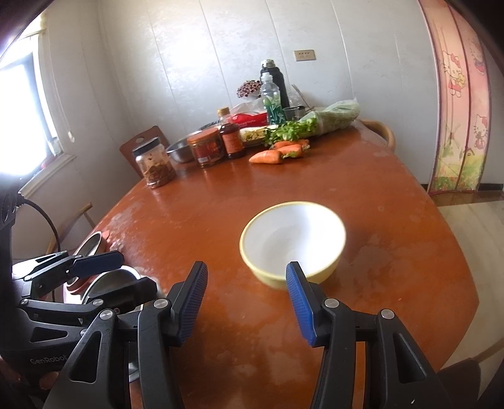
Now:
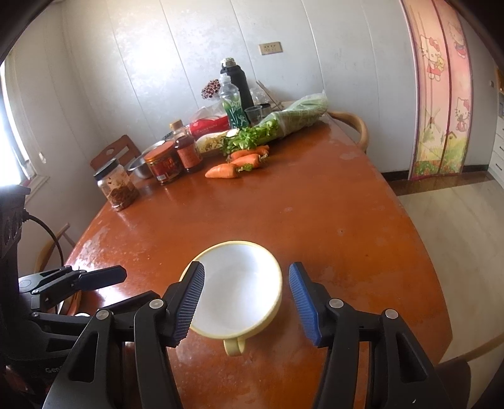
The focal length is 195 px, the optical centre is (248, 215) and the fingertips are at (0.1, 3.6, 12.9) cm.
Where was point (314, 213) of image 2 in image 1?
[356, 193]
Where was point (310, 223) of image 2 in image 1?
[353, 200]
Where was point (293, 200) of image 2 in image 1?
[335, 183]
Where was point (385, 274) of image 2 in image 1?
[420, 243]
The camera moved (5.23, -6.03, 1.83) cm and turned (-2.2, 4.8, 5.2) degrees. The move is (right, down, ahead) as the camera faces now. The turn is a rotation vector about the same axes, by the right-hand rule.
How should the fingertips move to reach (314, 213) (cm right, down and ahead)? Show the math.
In image 1: (356, 193)
Lens distortion: too large to triangulate
Depth by eye ≈ 28.9 cm
Right of the camera ≈ 10.2 cm
Down from the camera ≈ -0.3 cm
Offset = (right, down, depth) - fingertips = (10.2, -0.3, 28.9) - (0.1, 3.6, 12.9) = (10.1, -3.9, 16.0) cm
Between the fingers? no
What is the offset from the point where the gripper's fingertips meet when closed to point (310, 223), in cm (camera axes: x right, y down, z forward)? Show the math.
In image 1: (353, 200)
Lens distortion: too large to triangulate
Depth by eye ≈ 27.6 cm
Right of the camera ≈ 9.1 cm
Down from the camera ≈ 1.2 cm
Offset = (right, down, depth) - fingertips = (9.1, 1.2, 27.6) - (0.1, 3.6, 12.9) = (9.0, -2.4, 14.7) cm
Between the fingers? no
